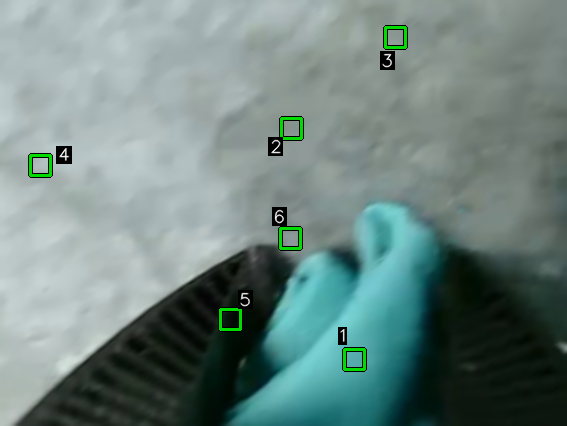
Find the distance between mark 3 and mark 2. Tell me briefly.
About 2.2 centimetres, straight-line.
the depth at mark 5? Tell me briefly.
Around 11.2 centimetres.
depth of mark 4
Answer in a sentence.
Mark 4 sits about 11.4 centimetres away.
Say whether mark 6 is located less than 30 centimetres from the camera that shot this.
Yep.
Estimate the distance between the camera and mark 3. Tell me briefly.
10.3 centimetres, roughly.
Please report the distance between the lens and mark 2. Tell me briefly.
Depth: 11.0 centimetres.
